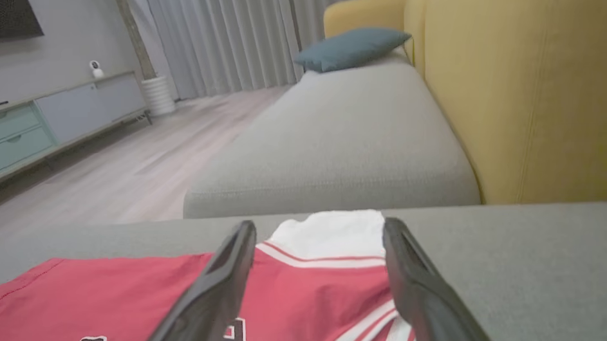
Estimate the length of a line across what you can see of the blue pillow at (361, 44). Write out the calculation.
True size ≈ 51.4 cm
Endpoints: (303, 66), (401, 31)
Apparent size = sqrt((401 - 303)^2 + (66 - 31)^2) = 104 px
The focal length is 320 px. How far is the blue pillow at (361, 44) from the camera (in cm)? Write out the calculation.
Depth = focal length * true size / apparent size = 320 * 51.4 / 104 = 158.2 cm
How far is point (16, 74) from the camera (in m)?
2.208
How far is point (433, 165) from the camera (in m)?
0.530
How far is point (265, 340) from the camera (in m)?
0.222
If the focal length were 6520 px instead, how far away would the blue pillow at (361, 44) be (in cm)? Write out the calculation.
Depth = focal length * true size / apparent size = 6520 * 51.4 / 104 = 3222.4 cm
